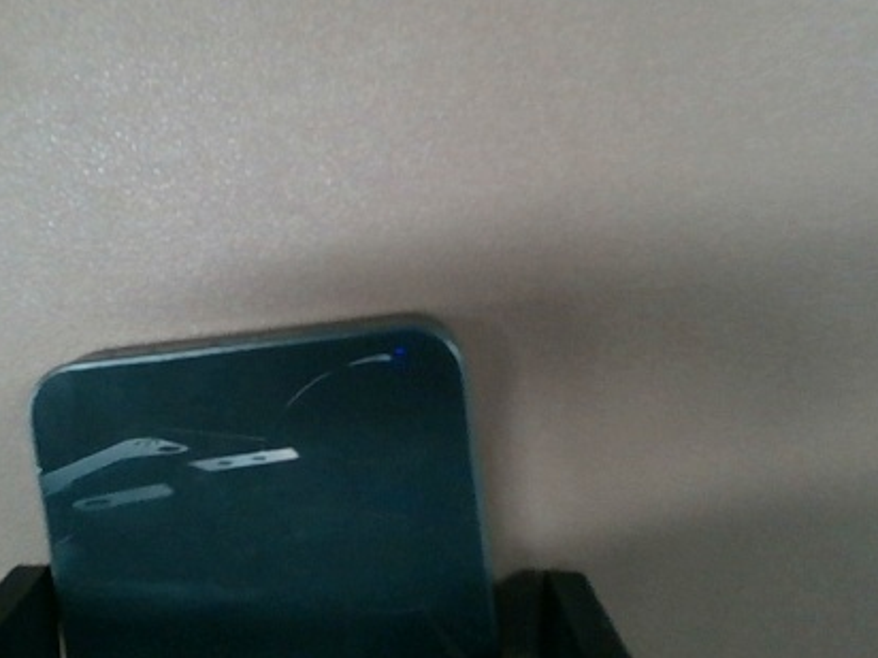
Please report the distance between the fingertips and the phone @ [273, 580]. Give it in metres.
0.029 metres

